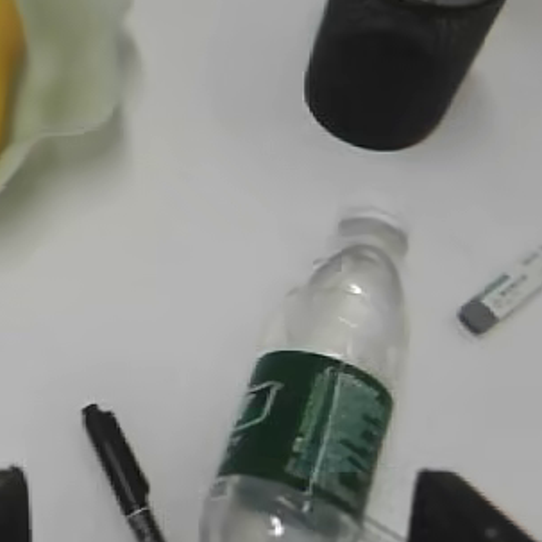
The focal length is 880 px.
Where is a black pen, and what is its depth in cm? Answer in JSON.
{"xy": [129, 482], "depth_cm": 35.8}
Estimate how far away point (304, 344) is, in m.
0.35
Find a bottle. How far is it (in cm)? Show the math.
Pixel: (288, 498)
Edge pixels: (251, 378), (387, 424)
Size in the image = √((387 - 251)² + (424 - 378)²) = 144 px
Real size ≈ 5.5 cm
Distance = focal length × real size / size in the image = 880 × 5.5 / 144 = 33.6 cm
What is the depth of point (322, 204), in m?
0.44
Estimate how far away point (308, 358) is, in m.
0.34
